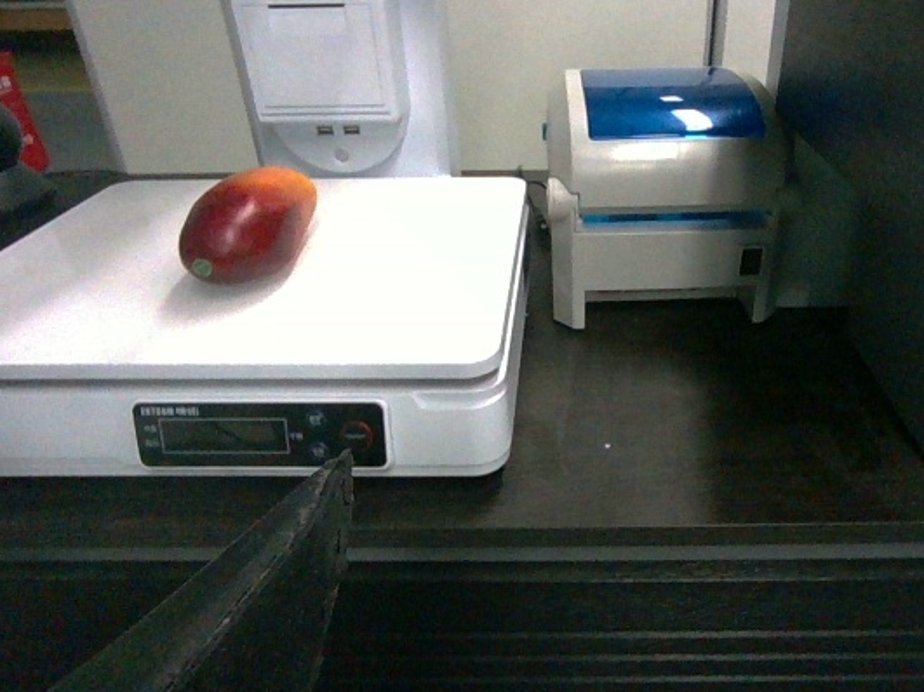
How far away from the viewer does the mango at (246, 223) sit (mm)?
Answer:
Seen from the camera, the mango at (246, 223) lies at a depth of 397 millimeters.
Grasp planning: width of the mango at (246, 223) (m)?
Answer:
The breadth of the mango at (246, 223) is about 0.071 meters.
